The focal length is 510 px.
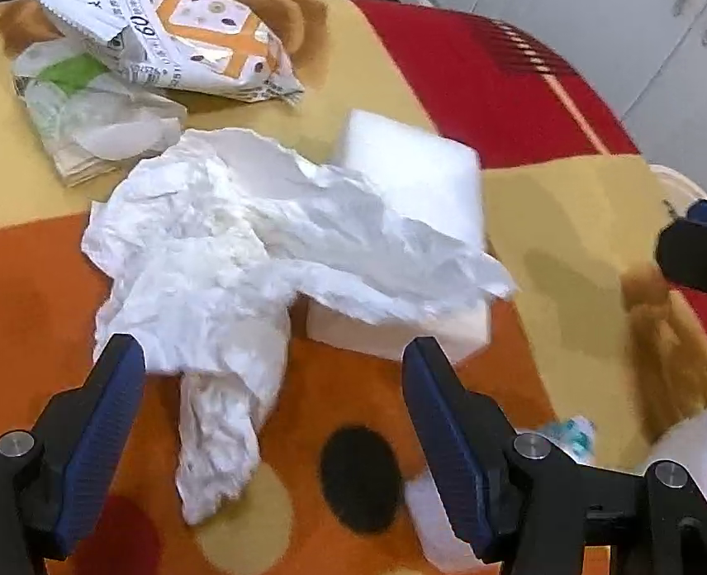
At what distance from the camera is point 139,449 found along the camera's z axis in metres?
0.14

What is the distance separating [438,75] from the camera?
0.28m

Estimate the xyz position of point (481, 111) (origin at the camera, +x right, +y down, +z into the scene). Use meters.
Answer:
(0.075, -0.097, 0.271)

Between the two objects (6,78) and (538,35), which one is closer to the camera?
(6,78)

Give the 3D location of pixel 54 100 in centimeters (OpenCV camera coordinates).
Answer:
(-11.3, -7.0, 16.0)

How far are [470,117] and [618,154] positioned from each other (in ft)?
0.40

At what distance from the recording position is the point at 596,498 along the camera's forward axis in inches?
3.01

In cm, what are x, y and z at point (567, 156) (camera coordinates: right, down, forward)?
(13.0, -7.3, 27.8)

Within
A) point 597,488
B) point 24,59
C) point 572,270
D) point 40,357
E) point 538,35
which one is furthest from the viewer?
point 538,35

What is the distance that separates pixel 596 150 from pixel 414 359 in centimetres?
25.3

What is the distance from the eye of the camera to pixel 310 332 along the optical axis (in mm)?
169

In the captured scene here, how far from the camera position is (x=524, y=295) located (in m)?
0.21

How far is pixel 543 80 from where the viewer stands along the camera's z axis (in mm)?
319

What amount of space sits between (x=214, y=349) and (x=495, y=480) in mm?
74

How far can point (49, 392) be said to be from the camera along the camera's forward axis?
13.4cm

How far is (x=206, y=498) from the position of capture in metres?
0.13

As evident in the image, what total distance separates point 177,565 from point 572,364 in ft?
0.56

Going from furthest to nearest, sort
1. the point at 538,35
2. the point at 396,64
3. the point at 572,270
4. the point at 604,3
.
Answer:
the point at 538,35
the point at 604,3
the point at 396,64
the point at 572,270

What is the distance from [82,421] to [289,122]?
170 millimetres

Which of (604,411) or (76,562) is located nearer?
(76,562)

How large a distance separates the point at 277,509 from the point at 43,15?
264mm

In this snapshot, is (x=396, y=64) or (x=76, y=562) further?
(x=396, y=64)

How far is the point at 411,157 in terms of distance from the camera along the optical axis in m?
0.18
